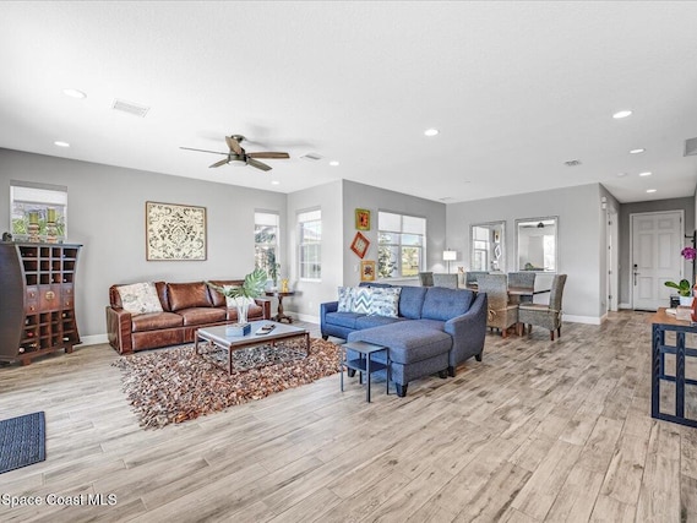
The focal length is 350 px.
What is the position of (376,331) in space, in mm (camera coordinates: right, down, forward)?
(291, 726, 3634)

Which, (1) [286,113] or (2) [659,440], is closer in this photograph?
(2) [659,440]

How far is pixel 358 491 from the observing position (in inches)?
74.1

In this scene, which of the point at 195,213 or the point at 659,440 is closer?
the point at 659,440

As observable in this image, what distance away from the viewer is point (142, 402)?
3006 mm

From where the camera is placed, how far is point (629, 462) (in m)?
2.19

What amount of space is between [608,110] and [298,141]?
3.29 m

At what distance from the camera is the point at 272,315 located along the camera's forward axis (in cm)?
720

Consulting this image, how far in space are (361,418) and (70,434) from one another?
6.99 feet

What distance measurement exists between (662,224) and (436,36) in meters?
9.22

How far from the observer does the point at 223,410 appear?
2.86 metres

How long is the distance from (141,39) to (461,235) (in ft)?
25.4

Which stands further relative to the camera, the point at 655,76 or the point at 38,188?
the point at 38,188

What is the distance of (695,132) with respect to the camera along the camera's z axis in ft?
13.3

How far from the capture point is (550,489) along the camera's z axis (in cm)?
192

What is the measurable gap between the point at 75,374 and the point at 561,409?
4.85m

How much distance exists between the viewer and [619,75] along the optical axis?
9.18 ft

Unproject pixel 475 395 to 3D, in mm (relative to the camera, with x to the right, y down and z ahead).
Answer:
(1166, 1224, 3219)

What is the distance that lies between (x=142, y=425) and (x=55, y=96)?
117 inches

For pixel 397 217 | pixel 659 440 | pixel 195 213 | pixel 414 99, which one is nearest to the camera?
pixel 659 440

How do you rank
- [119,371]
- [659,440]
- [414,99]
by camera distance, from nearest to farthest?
[659,440], [414,99], [119,371]

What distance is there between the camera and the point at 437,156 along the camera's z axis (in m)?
4.97

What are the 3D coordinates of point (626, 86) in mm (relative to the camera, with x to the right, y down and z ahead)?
(2339, -1475, 2976)
